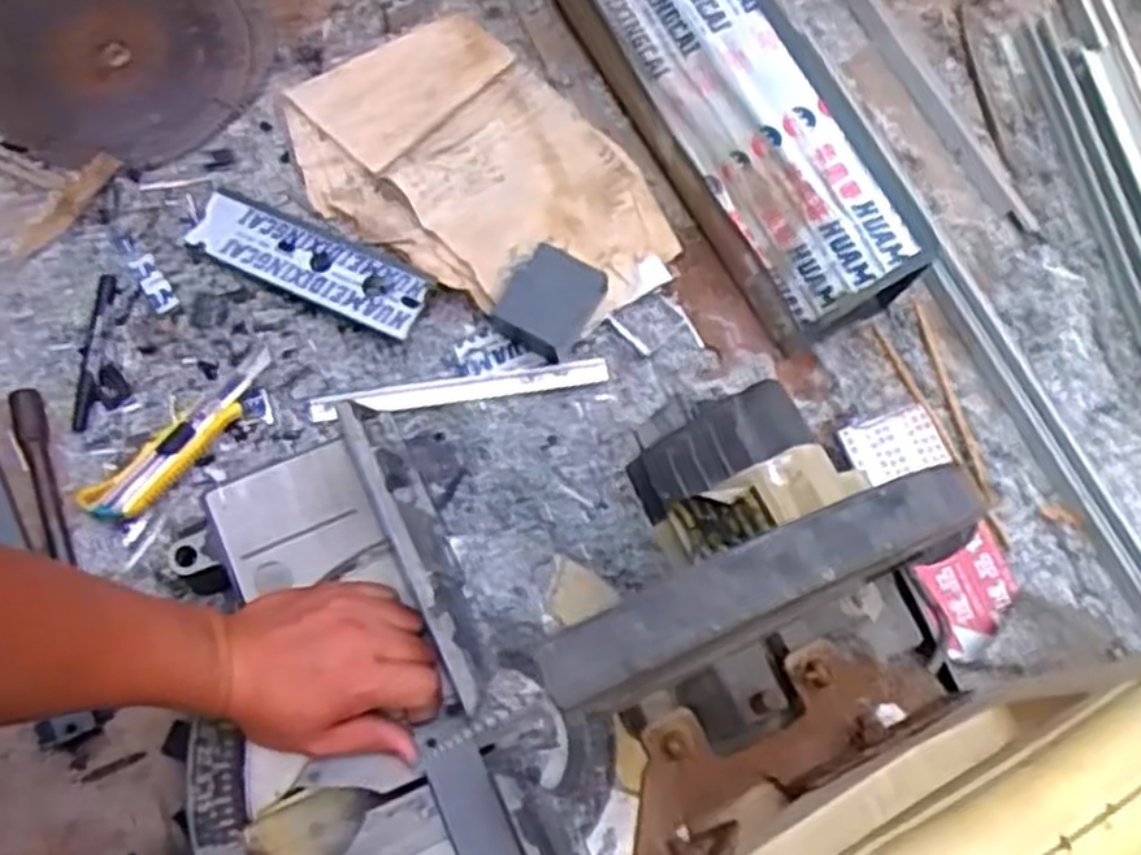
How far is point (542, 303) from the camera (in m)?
0.82
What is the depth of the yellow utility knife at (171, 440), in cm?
79.2
